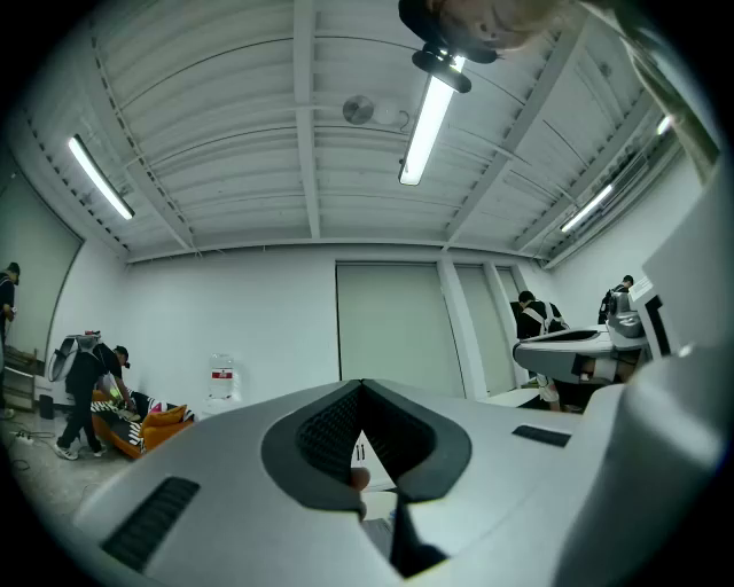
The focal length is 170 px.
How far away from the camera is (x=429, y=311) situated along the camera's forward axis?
2.205 m

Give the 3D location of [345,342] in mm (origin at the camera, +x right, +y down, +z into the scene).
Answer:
(-207, 514, 1882)

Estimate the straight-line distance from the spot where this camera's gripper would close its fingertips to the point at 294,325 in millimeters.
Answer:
1848

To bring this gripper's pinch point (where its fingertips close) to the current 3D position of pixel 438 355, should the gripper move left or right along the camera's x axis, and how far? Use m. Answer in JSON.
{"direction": "right", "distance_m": 0.907}

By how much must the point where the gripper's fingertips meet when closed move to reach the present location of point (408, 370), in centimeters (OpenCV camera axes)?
(49.9, 80.1, 174.0)

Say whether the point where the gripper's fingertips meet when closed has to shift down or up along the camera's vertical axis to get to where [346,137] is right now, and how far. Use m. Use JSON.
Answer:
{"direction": "up", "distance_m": 1.408}

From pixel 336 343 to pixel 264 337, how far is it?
77.7 cm

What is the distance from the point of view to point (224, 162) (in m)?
1.108

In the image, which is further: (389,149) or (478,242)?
(478,242)

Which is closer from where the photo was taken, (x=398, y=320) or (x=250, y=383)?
(x=250, y=383)

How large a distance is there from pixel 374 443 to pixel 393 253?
7.753 feet

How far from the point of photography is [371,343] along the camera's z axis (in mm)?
1920

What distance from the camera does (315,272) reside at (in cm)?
207.0

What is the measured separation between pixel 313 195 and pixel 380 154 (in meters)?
0.742

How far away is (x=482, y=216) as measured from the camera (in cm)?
206.4

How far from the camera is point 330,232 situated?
209.4cm

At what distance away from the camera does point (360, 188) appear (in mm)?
1657

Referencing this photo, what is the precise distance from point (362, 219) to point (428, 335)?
166.5cm

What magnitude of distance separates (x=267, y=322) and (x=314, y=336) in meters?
0.545

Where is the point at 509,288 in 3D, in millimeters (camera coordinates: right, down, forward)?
(2697, -145, 2660)

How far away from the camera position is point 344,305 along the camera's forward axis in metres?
2.059

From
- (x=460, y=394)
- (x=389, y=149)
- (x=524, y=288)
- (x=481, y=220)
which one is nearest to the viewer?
(x=389, y=149)

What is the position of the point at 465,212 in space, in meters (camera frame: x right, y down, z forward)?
(1.301, -1.082, 1.928)

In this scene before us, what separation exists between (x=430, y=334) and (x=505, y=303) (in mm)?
1466

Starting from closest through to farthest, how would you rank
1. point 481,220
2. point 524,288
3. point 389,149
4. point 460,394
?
point 389,149
point 460,394
point 481,220
point 524,288

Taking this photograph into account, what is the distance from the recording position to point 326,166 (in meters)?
1.396

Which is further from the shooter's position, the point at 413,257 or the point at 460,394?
the point at 413,257
